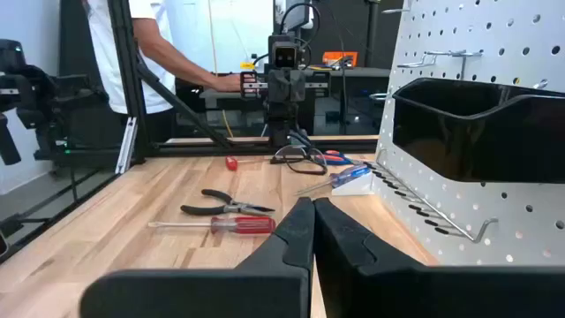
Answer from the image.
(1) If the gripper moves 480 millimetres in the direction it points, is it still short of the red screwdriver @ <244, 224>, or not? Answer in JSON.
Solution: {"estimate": false}
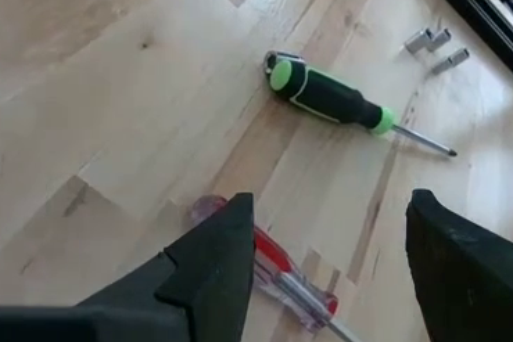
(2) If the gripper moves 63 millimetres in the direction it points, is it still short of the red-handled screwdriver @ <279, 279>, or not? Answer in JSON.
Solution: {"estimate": true}
